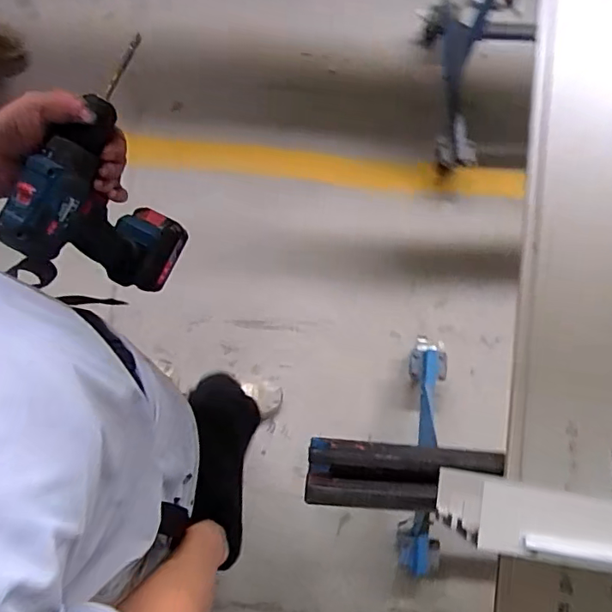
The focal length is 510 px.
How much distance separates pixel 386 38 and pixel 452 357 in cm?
121.9

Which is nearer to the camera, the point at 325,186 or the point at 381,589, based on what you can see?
the point at 381,589

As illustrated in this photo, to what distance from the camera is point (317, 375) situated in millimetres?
1529

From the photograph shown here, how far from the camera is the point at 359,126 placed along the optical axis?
1.752 meters

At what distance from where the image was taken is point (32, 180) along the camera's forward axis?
0.449m

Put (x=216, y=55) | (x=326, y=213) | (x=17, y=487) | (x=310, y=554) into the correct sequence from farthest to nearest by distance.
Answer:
(x=216, y=55)
(x=326, y=213)
(x=310, y=554)
(x=17, y=487)

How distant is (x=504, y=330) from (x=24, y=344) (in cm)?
147.1

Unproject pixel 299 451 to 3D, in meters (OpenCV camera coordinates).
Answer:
(-0.017, 0.432, 1.485)

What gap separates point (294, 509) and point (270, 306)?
0.606m

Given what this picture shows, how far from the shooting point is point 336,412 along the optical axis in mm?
1502

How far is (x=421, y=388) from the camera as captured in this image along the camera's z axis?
1468mm

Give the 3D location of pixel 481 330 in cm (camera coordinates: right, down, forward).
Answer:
(55.3, 7.9, 157.2)

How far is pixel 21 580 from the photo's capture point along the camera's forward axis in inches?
8.79

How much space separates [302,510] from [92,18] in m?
1.929

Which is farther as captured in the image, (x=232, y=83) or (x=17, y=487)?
(x=232, y=83)

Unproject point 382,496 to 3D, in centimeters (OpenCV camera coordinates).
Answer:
(10.2, 25.3, 66.4)

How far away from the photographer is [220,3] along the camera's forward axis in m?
2.053

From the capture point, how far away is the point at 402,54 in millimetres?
1876

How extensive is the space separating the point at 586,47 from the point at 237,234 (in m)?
1.139

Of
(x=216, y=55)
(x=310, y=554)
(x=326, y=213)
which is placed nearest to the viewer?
(x=310, y=554)

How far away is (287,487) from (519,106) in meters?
1.412

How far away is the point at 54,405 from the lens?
0.299m

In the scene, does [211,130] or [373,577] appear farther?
[211,130]
